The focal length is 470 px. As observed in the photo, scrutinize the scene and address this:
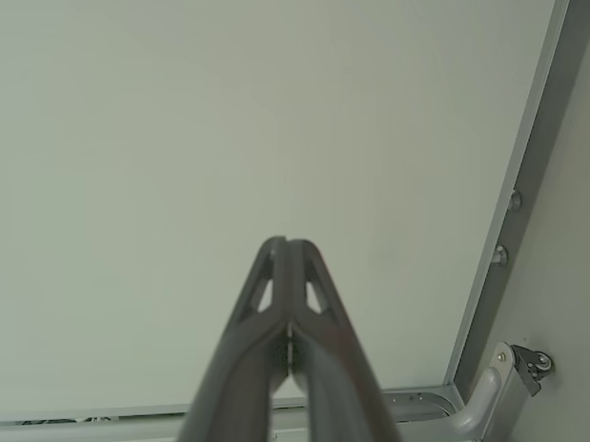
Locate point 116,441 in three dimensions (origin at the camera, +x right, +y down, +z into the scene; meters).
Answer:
(-0.307, 0.382, 0.794)

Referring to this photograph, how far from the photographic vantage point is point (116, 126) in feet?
1.987

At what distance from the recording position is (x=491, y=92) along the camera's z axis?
2.136 feet

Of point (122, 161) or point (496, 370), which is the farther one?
point (496, 370)

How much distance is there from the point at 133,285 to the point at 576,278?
0.664 meters

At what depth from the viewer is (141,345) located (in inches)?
31.45

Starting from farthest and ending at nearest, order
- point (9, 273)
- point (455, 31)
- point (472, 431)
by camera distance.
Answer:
1. point (472, 431)
2. point (9, 273)
3. point (455, 31)

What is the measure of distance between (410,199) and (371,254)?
0.112m

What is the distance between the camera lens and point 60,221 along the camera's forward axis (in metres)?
0.658

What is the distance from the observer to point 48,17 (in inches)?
20.83

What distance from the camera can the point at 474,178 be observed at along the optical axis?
0.717m

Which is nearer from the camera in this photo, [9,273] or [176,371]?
[9,273]

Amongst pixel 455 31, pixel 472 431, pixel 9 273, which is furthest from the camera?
pixel 472 431

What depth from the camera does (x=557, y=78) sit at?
70.5 centimetres

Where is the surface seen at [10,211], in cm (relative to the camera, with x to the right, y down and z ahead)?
(-40.1, -1.2, 63.7)

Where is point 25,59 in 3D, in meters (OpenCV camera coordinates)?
(-0.328, -0.197, 0.546)

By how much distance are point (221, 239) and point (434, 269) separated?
36.0 cm

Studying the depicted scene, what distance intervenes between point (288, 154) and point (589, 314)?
474 mm

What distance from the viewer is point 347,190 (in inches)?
27.71

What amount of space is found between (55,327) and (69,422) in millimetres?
236

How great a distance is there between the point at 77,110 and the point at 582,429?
82.8 centimetres

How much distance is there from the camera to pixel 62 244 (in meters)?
0.676
